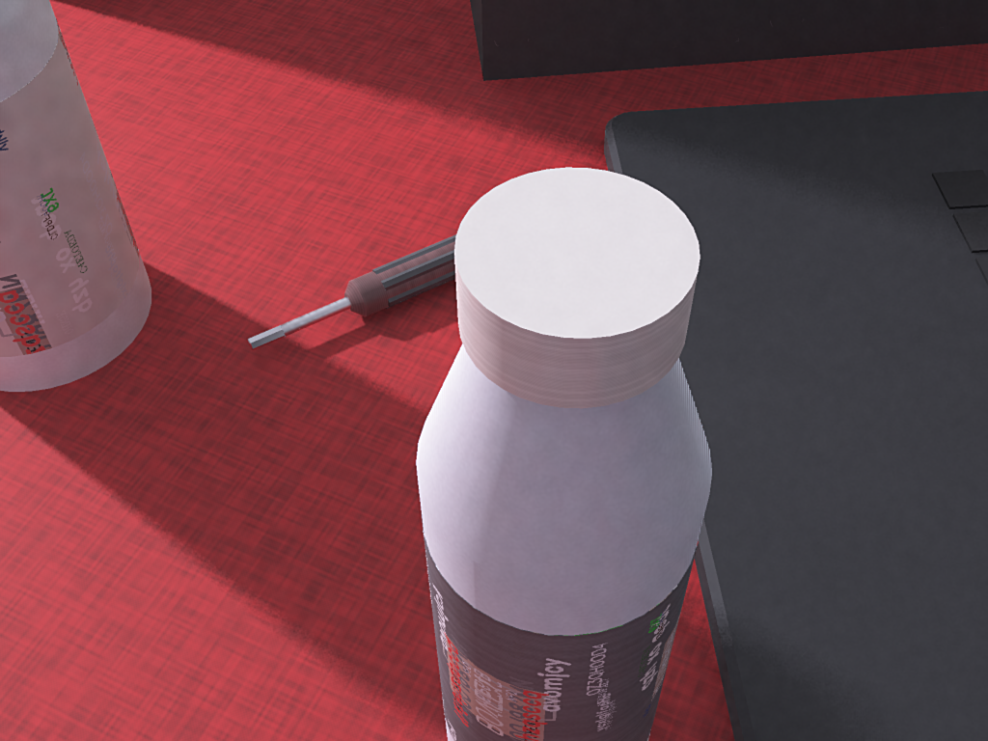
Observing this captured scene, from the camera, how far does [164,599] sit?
0.878 ft

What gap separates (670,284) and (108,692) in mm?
183

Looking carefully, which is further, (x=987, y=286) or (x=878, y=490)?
(x=987, y=286)

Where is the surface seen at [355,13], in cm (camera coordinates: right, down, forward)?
(-5.4, -13.9, 43.0)

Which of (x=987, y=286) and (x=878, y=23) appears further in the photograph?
(x=878, y=23)

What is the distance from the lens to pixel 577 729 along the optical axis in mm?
195

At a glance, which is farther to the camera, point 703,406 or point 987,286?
point 987,286

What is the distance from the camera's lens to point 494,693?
18.9 cm

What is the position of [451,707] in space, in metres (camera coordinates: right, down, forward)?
(-0.008, 0.066, 0.216)

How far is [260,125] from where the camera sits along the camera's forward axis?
38.5 cm

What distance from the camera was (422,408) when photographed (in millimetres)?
304

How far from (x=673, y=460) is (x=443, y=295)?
0.188 meters

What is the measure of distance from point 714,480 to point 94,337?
6.80 inches

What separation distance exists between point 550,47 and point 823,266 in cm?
13.4

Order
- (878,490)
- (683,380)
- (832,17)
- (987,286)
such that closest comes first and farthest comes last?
(683,380), (878,490), (987,286), (832,17)

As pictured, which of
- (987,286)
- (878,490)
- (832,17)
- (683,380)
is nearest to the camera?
(683,380)

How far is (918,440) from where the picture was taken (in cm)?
28.0

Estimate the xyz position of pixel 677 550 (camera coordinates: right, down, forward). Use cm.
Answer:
(2.7, 2.6, 16.0)

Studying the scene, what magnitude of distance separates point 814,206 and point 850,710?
0.161 meters

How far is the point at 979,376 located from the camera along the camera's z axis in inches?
11.56

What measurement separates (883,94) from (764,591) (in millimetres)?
218

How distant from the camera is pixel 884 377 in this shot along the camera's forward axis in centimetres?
29.4

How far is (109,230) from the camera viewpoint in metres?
0.297
